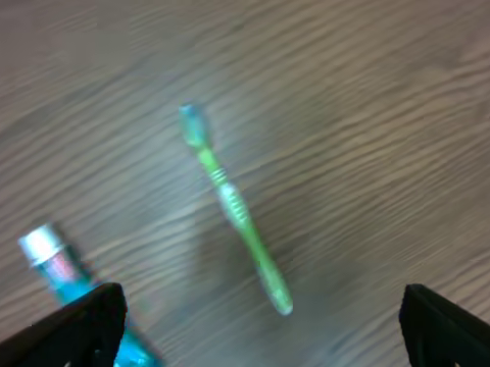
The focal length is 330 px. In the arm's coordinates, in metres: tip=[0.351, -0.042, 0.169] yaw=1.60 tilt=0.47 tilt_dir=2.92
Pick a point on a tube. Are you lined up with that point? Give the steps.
Tube: at (62, 270)
Where the gripper would land: (231, 229)
Offset right in the image ~ -0.123 m
Offset up in the image ~ -0.027 m
Image right, in the arm's axes = (cos(yaw), sin(yaw)) = (cos(1.60), sin(1.60)) = (-0.029, 1.000)
Image up, in the arm's axes = (-sin(yaw), cos(yaw)) = (-1.000, -0.029)
Move = offset right * image right + offset up * image up = -0.123 * (-0.029, 1.000) + (-0.027) * (-1.000, -0.029) = (0.031, -0.122) m
New position = tip + move = (0.351, -0.042) + (0.031, -0.122) = (0.382, -0.164) m
Distance to move = sqrt(0.031**2 + (-0.122)**2) = 0.126 m
Lined up (within 0.02 m)? 0.126 >= 0.02, so no
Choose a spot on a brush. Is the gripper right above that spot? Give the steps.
Brush: at (236, 210)
Where the gripper would land: (231, 229)
Offset right in the image ~ 0.003 m
Offset up in the image ~ 0.016 m
Image right, in the arm's axes = (cos(yaw), sin(yaw)) = (cos(1.60), sin(1.60)) = (-0.029, 1.000)
Image up, in the arm's axes = (-sin(yaw), cos(yaw)) = (-1.000, -0.029)
Move = offset right * image right + offset up * image up = 0.003 * (-0.029, 1.000) + 0.016 * (-1.000, -0.029) = (-0.016, 0.003) m
New position = tip + move = (0.351, -0.042) + (-0.016, 0.003) = (0.335, -0.039) m
Distance to move = sqrt((-0.016)**2 + 0.003**2) = 0.016 m
Lined up (within 0.02 m)? 0.016 < 0.02, so yes
